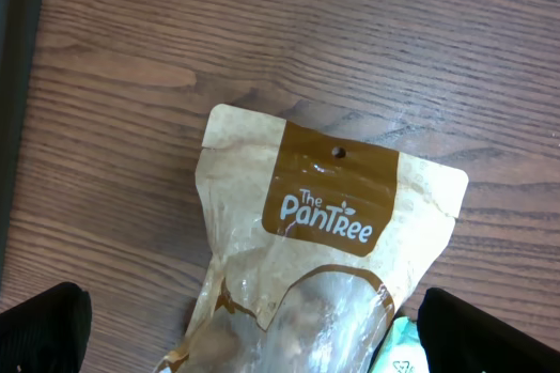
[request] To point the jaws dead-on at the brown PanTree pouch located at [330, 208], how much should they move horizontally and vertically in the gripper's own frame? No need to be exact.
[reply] 43 mm to the right; 21 mm down
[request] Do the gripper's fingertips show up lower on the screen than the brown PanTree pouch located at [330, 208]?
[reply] yes
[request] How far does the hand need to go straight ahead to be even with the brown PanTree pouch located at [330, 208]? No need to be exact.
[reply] roughly 87 mm
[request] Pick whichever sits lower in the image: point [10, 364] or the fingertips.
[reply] point [10, 364]
